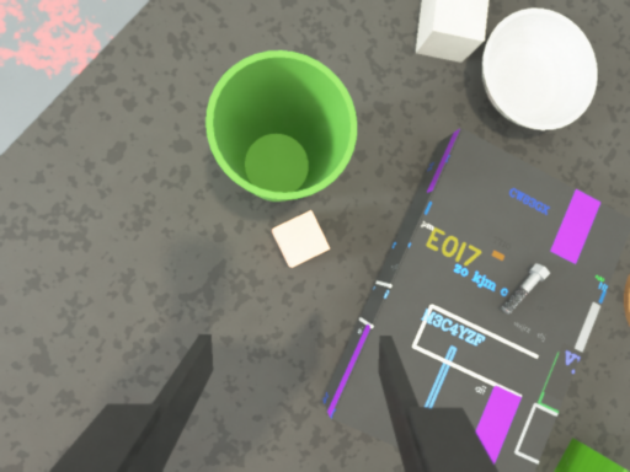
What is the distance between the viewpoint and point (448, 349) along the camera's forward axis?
250 mm

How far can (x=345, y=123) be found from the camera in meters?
0.19

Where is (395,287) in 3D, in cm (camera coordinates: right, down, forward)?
(5.0, 3.2, 24.7)

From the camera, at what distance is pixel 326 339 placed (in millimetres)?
271

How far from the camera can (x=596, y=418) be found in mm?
294

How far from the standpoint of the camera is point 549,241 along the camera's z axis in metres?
0.26

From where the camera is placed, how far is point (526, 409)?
0.26 m

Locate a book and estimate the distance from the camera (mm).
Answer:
[464, 291], 253 mm

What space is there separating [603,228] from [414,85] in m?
0.16

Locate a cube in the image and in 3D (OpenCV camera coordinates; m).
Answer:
(300, 239), at (-0.009, 0.002, 0.245)

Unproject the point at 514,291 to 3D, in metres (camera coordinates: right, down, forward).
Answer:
(0.129, 0.036, 0.257)

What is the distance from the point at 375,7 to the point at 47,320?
30.3 cm

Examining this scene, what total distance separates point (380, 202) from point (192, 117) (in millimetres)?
139

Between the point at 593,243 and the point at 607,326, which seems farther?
the point at 607,326

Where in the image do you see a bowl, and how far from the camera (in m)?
[539,69], 0.295 m

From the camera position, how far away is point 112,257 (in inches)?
10.07

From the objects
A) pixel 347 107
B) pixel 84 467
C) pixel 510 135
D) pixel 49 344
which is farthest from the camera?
pixel 510 135

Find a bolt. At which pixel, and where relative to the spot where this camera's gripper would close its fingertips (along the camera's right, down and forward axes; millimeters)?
(526,287), offset (140, -15, 88)

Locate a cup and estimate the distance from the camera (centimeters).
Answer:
(281, 124), 25.5 centimeters

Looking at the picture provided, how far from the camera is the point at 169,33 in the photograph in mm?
266

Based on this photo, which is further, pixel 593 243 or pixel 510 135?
pixel 510 135

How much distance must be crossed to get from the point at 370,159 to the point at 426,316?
0.369 feet
